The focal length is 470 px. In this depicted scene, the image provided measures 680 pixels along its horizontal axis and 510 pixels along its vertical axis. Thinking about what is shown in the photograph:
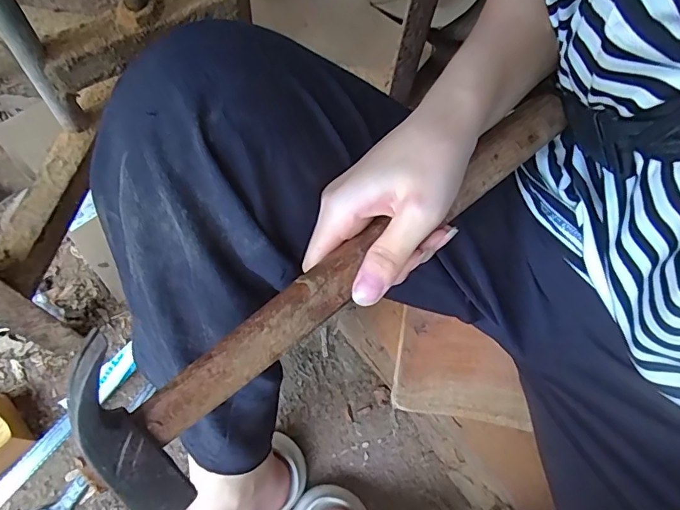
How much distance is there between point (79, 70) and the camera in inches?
17.05

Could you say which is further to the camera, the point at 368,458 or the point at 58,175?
the point at 368,458

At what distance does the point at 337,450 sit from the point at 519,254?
310 mm

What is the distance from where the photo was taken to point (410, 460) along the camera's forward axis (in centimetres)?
54.6

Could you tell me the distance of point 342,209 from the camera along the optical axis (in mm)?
255

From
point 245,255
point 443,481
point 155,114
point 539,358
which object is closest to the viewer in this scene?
point 155,114

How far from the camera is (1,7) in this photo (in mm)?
354

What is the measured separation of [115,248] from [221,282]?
0.08m

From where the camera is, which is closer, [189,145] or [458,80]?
[189,145]

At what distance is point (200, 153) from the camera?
0.754ft

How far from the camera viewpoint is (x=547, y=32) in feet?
1.03

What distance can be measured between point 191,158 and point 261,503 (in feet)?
1.19

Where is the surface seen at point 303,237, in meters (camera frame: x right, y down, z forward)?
(-0.022, -0.010, 0.279)

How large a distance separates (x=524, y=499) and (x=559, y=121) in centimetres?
37.1

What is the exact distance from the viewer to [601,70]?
24.5 cm

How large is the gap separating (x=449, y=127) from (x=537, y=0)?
134 mm

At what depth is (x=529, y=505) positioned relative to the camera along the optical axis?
1.566 feet

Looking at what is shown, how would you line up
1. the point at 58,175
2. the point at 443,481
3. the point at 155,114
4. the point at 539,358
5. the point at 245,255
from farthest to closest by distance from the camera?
the point at 443,481 → the point at 58,175 → the point at 539,358 → the point at 245,255 → the point at 155,114

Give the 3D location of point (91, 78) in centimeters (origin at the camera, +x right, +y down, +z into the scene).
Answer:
(-24.4, -17.3, 44.8)

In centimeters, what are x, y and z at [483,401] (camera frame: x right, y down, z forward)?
(15.0, 15.5, 49.8)

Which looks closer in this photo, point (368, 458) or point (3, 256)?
point (3, 256)

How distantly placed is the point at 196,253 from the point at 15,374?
44.8 cm

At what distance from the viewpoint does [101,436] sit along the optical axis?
183 mm
